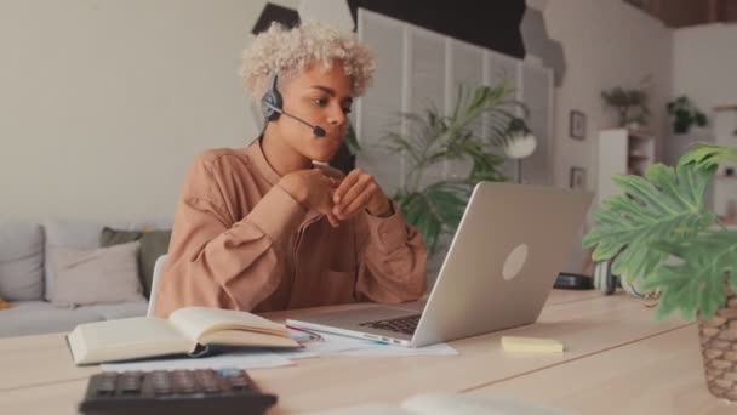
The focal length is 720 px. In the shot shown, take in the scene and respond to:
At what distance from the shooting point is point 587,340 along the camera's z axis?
4.10ft

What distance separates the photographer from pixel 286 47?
5.70ft

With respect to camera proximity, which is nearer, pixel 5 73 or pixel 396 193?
pixel 5 73

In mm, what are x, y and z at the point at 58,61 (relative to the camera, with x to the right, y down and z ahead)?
(-1508, -711, 3508)

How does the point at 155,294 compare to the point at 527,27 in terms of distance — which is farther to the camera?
the point at 527,27

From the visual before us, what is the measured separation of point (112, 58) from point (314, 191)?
2620 mm

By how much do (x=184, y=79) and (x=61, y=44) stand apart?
665 millimetres

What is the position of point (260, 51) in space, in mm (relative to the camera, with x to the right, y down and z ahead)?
(-270, -388, 1794)

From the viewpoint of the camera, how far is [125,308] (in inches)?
126

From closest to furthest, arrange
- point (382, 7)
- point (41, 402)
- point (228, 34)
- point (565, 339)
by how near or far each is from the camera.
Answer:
point (41, 402) < point (565, 339) < point (228, 34) < point (382, 7)

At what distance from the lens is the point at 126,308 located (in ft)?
10.5

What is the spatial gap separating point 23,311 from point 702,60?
8.10 metres

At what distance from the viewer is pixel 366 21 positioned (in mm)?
4781

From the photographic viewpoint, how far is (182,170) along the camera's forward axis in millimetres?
3973

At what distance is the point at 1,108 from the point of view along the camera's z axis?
333 cm

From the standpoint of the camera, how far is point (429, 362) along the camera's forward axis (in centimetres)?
102

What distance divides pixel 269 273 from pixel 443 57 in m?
4.31

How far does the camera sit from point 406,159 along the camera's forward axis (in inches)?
198

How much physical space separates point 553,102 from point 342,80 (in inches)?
206

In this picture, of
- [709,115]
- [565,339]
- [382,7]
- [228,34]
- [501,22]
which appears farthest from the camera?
[709,115]

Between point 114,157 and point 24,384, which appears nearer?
point 24,384

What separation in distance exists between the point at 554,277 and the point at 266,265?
554 mm

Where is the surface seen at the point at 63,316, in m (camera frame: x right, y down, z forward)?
(-1.28, 0.46, 3.02)
